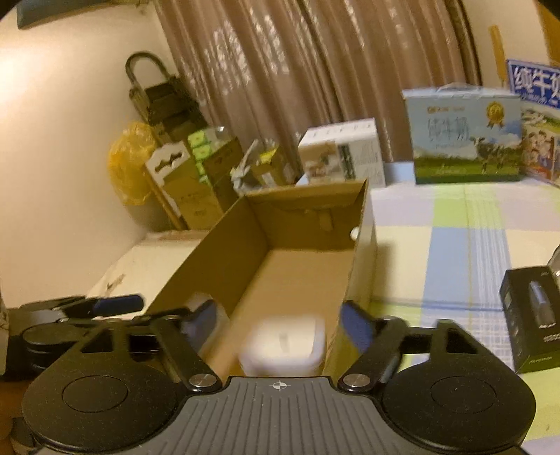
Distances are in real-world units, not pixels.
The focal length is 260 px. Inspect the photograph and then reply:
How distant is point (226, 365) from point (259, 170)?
0.946 meters

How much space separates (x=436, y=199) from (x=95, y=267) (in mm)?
1678

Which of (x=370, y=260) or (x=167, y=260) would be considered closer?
(x=370, y=260)

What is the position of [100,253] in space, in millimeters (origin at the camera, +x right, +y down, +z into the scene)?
(-1089, 71, 1327)

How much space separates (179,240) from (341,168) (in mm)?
1036

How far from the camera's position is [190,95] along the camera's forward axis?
5.588 feet

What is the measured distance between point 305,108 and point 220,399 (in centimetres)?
163.8

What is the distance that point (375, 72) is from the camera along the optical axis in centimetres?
111.6

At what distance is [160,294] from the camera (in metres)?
0.282

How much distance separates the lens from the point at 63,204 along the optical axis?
1.090 meters

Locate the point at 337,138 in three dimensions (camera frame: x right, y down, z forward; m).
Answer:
(0.126, -0.225, 0.524)

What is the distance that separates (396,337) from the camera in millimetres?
77

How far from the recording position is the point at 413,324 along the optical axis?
287mm

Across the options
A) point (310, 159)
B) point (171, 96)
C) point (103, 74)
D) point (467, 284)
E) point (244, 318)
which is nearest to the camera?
point (467, 284)

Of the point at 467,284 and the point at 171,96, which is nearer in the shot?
the point at 467,284

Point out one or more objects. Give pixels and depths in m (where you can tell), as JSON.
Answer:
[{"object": "checked tablecloth", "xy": [455, 245], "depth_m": 0.356}, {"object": "white square night light", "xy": [284, 345]}]

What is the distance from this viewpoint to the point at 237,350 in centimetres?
34.3

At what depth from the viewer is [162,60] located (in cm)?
148.9
